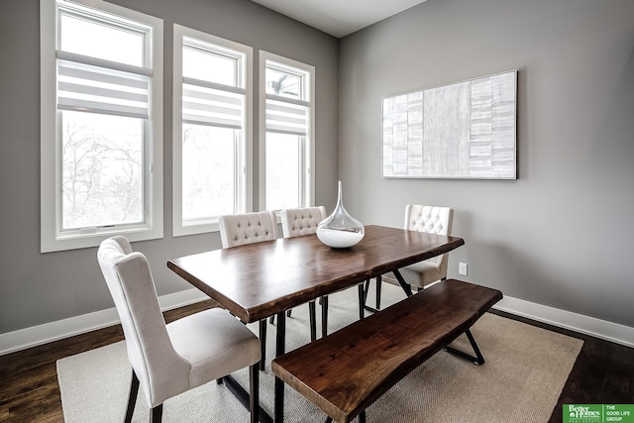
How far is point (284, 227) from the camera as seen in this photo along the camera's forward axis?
2928mm

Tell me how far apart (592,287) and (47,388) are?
12.6 feet

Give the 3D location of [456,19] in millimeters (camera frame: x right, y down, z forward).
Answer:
(1382, -1908, 3324)

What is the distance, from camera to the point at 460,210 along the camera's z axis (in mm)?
3393

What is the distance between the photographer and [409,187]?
380 centimetres

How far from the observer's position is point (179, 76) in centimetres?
310

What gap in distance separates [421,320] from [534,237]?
5.74 feet

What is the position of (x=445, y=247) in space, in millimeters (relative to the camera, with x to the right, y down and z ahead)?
(915, 254, 2389)

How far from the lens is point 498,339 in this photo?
254cm

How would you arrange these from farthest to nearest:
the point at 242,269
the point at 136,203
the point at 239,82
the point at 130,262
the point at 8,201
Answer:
1. the point at 239,82
2. the point at 136,203
3. the point at 8,201
4. the point at 242,269
5. the point at 130,262

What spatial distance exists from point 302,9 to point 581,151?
3.05m

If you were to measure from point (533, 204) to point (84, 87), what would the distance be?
12.5 ft

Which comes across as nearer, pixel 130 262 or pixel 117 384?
pixel 130 262

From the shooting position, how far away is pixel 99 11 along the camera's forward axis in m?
2.64

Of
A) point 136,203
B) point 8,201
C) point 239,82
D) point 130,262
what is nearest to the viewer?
point 130,262

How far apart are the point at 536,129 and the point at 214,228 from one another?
310 centimetres

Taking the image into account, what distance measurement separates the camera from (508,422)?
5.50 feet

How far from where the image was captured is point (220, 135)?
3.52 metres

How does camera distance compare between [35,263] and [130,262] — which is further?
[35,263]

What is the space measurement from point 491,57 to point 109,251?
3.40m

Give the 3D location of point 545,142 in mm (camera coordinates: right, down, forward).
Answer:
(1920, -583, 2814)

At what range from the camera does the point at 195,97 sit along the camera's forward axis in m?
3.26

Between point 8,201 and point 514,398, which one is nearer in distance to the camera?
point 514,398
